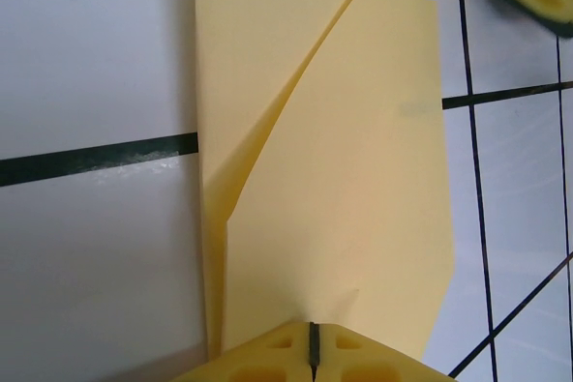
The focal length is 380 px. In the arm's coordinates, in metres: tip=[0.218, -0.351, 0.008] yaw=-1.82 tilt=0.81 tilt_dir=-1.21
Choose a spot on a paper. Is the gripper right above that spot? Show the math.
Paper: pixel (334, 209)
Where the gripper would land: (302, 338)
Offset right in the image ≈ 0.010 m
Offset up in the image ≈ 0.033 m
Image right, in the arm's axes = (cos(yaw), sin(yaw)) = (cos(-1.82), sin(-1.82)) = (-0.247, -0.969)
Image up, in the arm's axes = (-sin(yaw), cos(yaw)) = (0.969, -0.247)
Move = offset right · image right + offset up · image up = 0.010 · (-0.247, -0.969) + 0.033 · (0.969, -0.247) = (0.030, -0.018) m
Goal = tip + move = (0.218, -0.351) + (0.030, -0.018) = (0.248, -0.369) m
Length of the move = √(0.030² + (-0.018)²) = 0.035 m
Lined up (within 0.02 m)? 0.035 ≥ 0.02, so no
